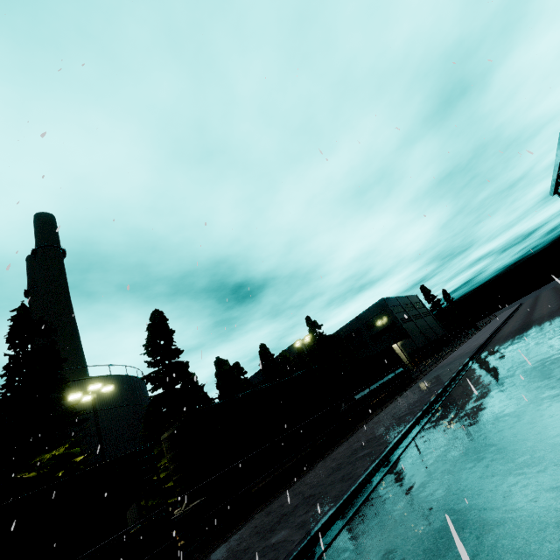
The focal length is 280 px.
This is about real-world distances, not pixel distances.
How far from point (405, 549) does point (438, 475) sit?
2634 millimetres

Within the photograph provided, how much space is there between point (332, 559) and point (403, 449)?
5.52 m

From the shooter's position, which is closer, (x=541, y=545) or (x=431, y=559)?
(x=541, y=545)

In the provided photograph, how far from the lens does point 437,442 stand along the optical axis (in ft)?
30.5

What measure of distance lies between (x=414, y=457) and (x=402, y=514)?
3.47 metres

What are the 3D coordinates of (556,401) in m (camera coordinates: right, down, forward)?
(7.36, 3.23, 7.46)

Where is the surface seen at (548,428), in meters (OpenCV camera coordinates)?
(6.07, 3.36, 6.34)

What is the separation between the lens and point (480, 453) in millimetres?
6895

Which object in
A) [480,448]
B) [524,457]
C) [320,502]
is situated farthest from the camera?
[320,502]

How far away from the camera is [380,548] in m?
5.40

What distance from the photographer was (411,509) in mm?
6125

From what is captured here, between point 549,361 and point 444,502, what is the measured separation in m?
9.33

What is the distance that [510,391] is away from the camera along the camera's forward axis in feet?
33.7

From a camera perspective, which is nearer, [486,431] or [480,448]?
[480,448]

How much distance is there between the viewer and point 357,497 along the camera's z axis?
819 cm

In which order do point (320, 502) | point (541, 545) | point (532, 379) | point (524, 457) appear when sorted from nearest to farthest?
1. point (541, 545)
2. point (524, 457)
3. point (320, 502)
4. point (532, 379)

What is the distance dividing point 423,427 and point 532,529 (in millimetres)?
8780

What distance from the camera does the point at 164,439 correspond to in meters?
14.8

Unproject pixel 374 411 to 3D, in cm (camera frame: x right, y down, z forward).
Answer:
(767, 1074, 2283)

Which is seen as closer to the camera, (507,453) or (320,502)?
(507,453)

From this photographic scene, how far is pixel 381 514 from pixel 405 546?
177 cm

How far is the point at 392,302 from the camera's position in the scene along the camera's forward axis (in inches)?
2574

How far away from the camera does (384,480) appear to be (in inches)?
336
